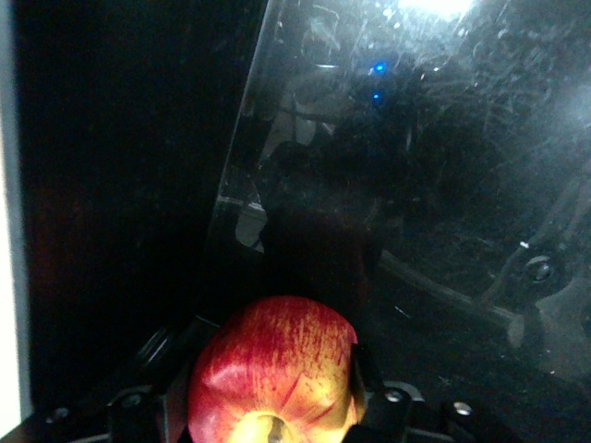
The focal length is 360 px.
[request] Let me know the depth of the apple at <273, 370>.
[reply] 11.8 centimeters.
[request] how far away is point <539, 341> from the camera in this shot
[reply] 17.4 centimeters.
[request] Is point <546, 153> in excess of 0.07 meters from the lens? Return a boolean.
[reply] True
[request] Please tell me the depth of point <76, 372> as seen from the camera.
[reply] 11.7 centimeters.
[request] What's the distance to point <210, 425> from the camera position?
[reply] 12.1 centimeters.
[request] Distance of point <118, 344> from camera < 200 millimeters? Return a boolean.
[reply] True
